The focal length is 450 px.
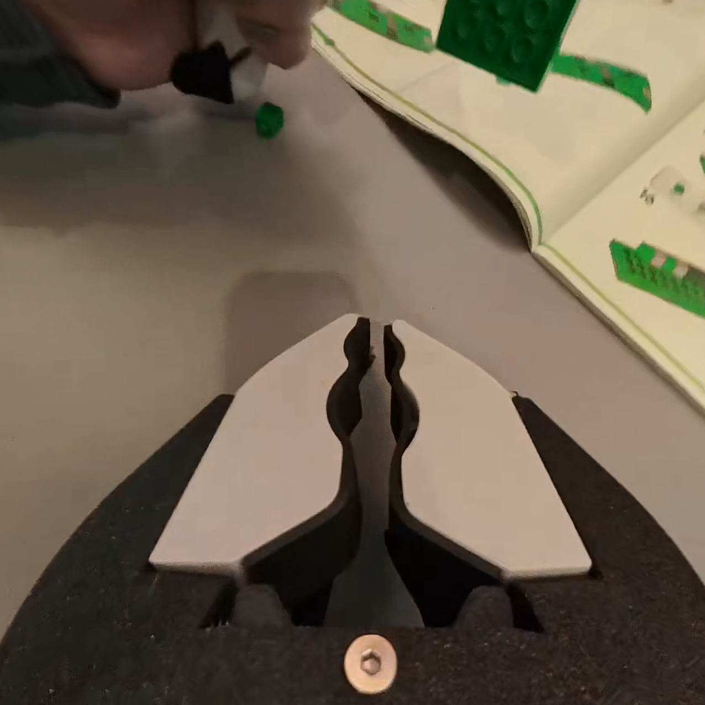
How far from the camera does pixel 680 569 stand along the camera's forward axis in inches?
2.37

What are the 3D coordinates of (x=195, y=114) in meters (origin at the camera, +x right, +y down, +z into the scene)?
(-0.066, -0.101, 0.194)

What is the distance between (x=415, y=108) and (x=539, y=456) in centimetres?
17.2

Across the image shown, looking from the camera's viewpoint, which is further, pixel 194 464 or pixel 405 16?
pixel 405 16

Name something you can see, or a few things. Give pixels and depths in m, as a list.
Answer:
- open cream instruction booklet (649, 182): 0.201 m

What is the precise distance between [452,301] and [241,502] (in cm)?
12.6

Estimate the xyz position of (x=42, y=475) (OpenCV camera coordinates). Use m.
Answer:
(-0.096, 0.039, 0.144)

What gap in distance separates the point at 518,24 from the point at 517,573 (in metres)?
0.13

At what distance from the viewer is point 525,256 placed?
0.606 feet

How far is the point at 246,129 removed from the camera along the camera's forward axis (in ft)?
0.64

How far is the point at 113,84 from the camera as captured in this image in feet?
0.52

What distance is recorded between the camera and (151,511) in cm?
7.2

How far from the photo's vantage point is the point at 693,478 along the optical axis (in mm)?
158

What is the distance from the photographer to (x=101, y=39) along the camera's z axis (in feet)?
0.47

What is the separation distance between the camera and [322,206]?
0.607ft

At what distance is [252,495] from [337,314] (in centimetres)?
10.4

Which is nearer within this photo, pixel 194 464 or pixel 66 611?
pixel 66 611
